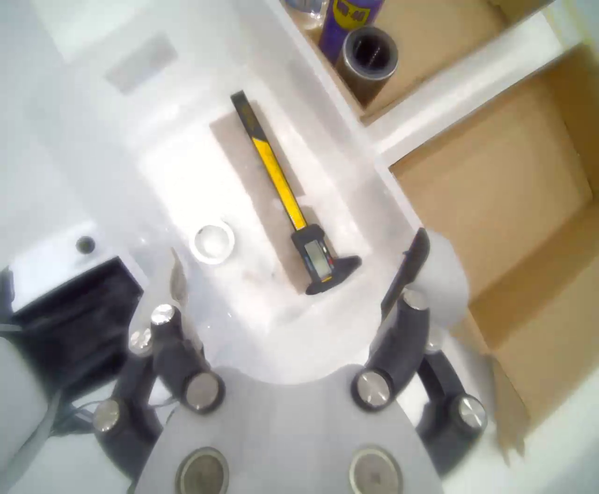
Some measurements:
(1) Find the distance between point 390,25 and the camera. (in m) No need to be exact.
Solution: Somewhere near 0.25 metres.
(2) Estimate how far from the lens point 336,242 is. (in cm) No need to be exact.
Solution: About 26 centimetres.
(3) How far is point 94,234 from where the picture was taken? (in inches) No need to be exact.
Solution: I'd estimate 23 inches.
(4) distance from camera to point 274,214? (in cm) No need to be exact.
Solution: I'd say 25 centimetres.
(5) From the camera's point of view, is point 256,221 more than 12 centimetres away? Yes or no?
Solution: Yes.
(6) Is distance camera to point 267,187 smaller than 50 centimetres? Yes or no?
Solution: Yes.
